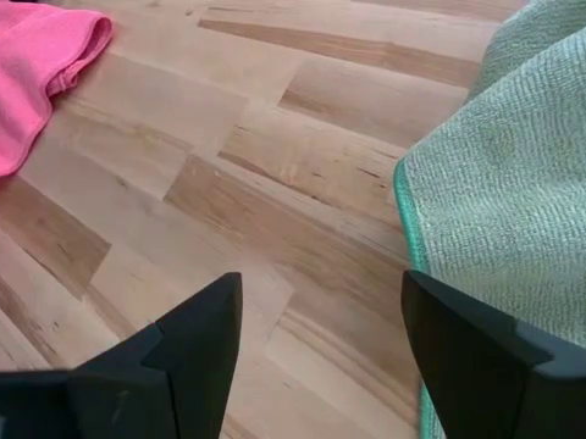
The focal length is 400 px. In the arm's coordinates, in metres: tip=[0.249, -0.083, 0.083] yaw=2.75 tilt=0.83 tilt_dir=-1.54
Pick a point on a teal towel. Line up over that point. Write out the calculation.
Teal towel: pixel (535, 181)
Where the gripper would land: (392, 327)
Offset right in the image ≈ 0.066 m
Offset up in the image ≈ 0.047 m
Image right, in the arm's axes = (cos(yaw), sin(yaw)) = (cos(2.75), sin(2.75)) = (-0.924, 0.382)
Image up, in the arm's axes = (-sin(yaw), cos(yaw)) = (-0.382, -0.924)
Move = offset right × image right + offset up × image up = 0.066 × (-0.924, 0.382) + 0.047 × (-0.382, -0.924) = (-0.079, -0.018) m
New position = tip + move = (0.249, -0.083) + (-0.079, -0.018) = (0.170, -0.101) m
Length of the move = √((-0.079)² + (-0.018)²) = 0.081 m
Lined up to begin with (within 0.02 m)? 0.081 ≥ 0.02, so no
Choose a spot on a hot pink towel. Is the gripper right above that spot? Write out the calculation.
Hot pink towel: pixel (22, 44)
Where the gripper would land: (392, 327)
Offset right in the image ≈ -0.300 m
Offset up in the image ≈ 0.260 m
Image right, in the arm's axes = (cos(yaw), sin(yaw)) = (cos(2.75), sin(2.75)) = (-0.924, 0.382)
Image up, in the arm's axes = (-sin(yaw), cos(yaw)) = (-0.382, -0.924)
Move = offset right × image right + offset up × image up = -0.300 × (-0.924, 0.382) + 0.260 × (-0.382, -0.924) = (0.178, -0.355) m
New position = tip + move = (0.249, -0.083) + (0.178, -0.355) = (0.427, -0.438) m
Length of the move = √(0.178² + (-0.355)²) = 0.397 m
Lined up (within 0.02 m)? 0.397 ≥ 0.02, so no
